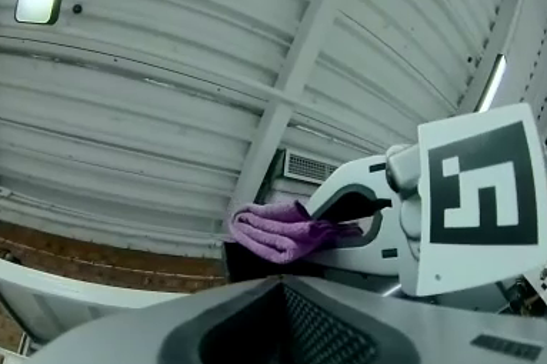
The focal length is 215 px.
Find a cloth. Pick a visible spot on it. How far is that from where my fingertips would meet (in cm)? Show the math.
Where the fingertips would meet: at (289, 269), depth ≈ 11.0 cm
Cloth: at (273, 230), depth ≈ 16.7 cm
Ahead = object depth − fingertip depth = 16.7 − 11.0 = 5.7 cm
Right of the fingertips ≈ -0.9 cm
Down from the fingertips ≈ -0.6 cm
Distance = √(ahead² + right² + down²) = √(5.7² + (-0.9)² + (-0.6)²) = 5.8 cm
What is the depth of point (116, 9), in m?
0.816
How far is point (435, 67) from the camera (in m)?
1.519
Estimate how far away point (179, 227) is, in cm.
160.4
